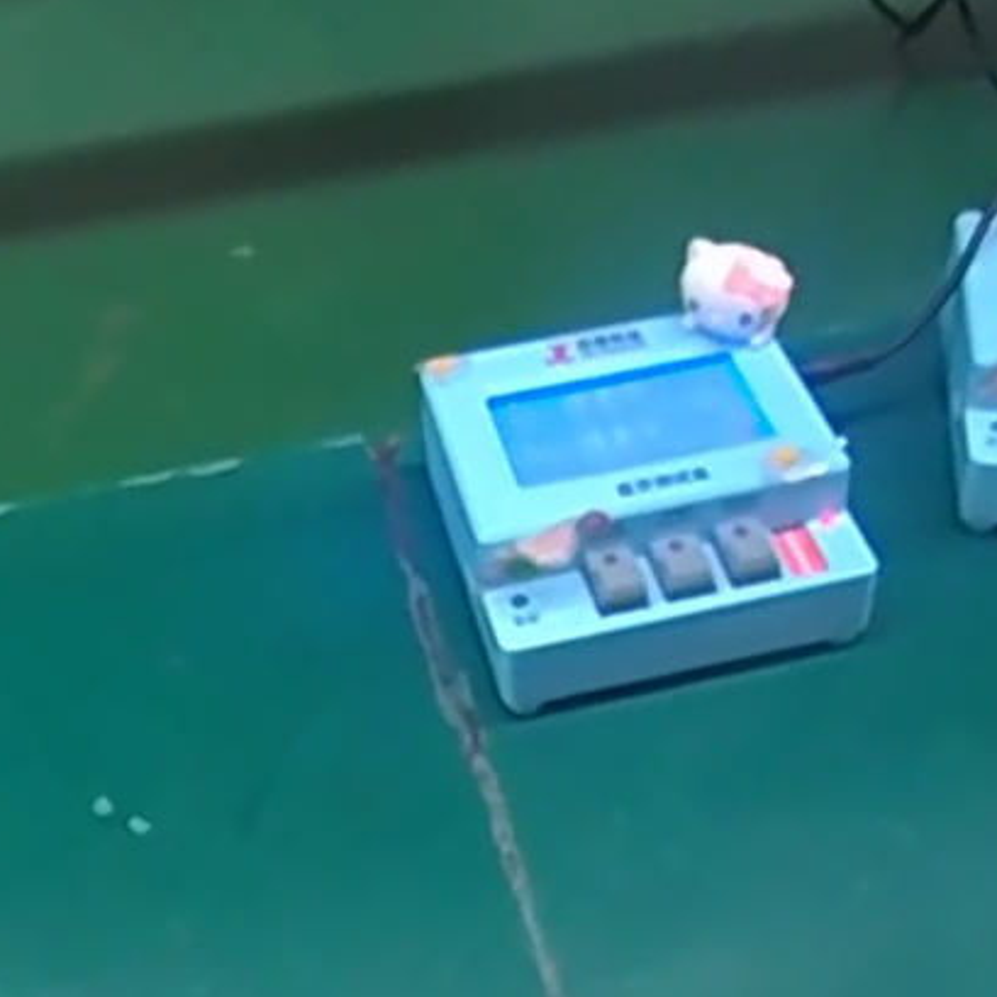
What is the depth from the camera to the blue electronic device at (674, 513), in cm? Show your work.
Edges: (444, 534), (847, 444)
Actual size across the view ≈ 11.3 cm
Size in pixels = √((847 - 444)² + (534 - 444)²) = 413 px
Focal length ≈ 1670 px
Distance from the camera = focal length × actual size / size in pixels = 1670 × 11.3 / 413 = 45.7 cm
